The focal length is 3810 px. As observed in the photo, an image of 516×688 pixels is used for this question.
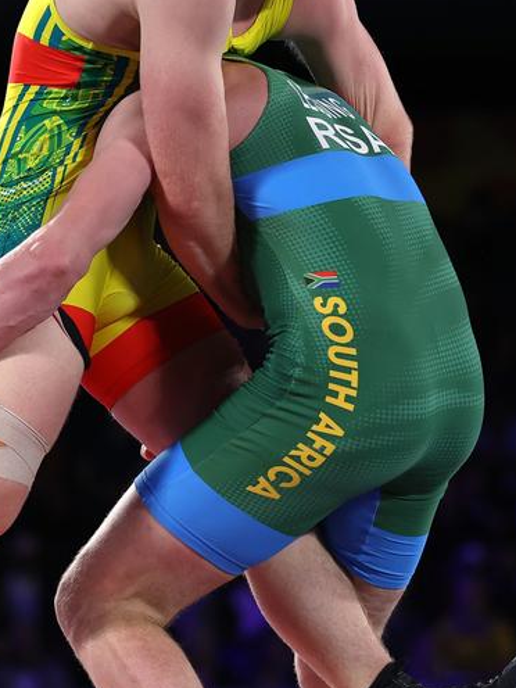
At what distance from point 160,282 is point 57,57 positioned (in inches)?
18.3

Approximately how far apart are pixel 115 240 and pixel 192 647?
29.2ft

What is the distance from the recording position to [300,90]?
5.90 m

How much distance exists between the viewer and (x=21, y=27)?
6117mm

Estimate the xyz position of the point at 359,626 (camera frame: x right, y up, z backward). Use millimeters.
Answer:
(156, -432, -5839)

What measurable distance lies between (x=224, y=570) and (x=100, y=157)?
2.09ft

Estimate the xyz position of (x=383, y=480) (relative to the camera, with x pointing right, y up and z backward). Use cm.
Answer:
(19, -20, -570)

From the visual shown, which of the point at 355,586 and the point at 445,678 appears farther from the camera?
the point at 445,678

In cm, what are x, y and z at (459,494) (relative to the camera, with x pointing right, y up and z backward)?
(92, -69, -1747)

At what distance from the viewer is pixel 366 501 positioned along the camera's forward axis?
5.99 metres

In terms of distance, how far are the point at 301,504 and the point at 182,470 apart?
7.4 inches

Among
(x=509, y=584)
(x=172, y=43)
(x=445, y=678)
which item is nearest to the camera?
(x=172, y=43)

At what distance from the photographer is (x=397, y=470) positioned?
570 centimetres

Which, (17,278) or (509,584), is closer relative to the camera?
(17,278)

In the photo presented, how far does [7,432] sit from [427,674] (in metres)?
8.23

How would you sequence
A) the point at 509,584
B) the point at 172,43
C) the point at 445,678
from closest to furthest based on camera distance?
the point at 172,43
the point at 445,678
the point at 509,584

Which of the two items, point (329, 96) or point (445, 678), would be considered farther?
point (445, 678)

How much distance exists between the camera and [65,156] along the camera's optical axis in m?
5.92

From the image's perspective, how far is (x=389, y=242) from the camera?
5.65m

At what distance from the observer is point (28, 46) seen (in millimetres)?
5992

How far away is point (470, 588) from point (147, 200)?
8.87m

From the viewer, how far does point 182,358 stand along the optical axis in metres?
6.16

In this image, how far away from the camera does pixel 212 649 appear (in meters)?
15.0
